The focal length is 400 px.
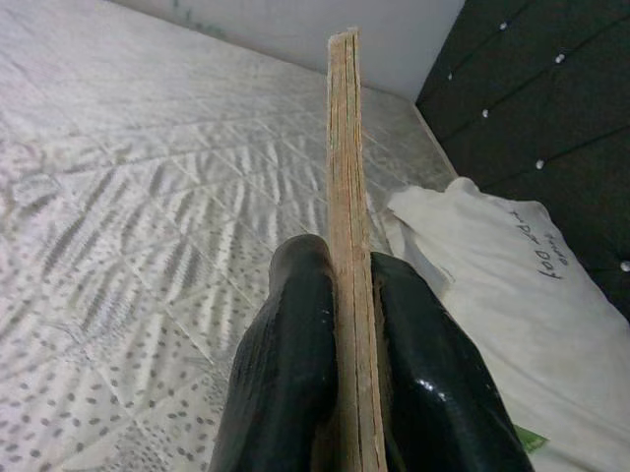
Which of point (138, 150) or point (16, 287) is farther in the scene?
point (138, 150)

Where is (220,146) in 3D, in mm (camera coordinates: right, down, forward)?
(-197, -181, 816)

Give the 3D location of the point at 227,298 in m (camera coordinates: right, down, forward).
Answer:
(-0.122, 0.087, 0.545)

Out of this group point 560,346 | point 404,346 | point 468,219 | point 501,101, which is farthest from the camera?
point 501,101

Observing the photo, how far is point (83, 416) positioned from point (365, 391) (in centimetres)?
42.3

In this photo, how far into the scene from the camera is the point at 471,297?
20.11 inches

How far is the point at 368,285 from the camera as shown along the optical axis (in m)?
0.075

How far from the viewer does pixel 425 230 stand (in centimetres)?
63.8

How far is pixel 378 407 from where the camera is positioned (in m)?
0.066

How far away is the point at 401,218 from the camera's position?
68.8 cm

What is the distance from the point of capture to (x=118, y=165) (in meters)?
0.668

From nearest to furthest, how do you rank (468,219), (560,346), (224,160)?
(560,346), (468,219), (224,160)

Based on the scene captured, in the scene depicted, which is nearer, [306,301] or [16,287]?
[306,301]

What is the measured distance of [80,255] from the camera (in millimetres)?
516

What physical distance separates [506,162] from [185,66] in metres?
0.836

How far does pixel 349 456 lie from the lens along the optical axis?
0.211 feet

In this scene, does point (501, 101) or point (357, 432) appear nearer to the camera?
point (357, 432)

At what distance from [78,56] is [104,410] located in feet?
2.703

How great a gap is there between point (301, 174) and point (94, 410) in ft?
1.877

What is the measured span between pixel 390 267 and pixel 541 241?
616 mm

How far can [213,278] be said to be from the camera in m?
0.562

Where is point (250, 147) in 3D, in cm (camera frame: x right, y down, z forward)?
(-14.2, -18.5, 85.2)

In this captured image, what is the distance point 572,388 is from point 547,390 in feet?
0.091
